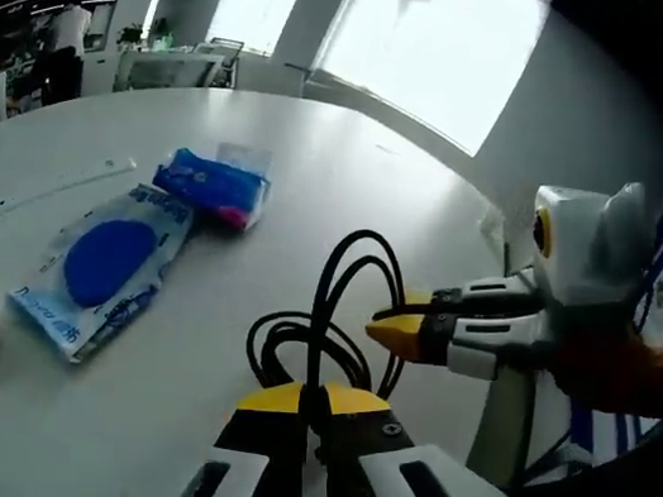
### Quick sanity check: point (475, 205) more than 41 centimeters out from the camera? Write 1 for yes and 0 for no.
1

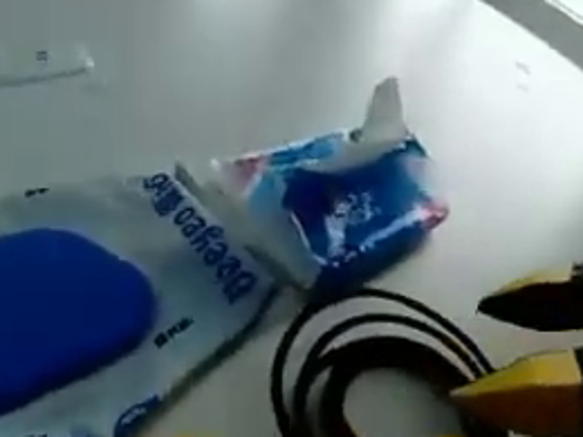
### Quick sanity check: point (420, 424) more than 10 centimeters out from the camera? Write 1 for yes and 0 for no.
1

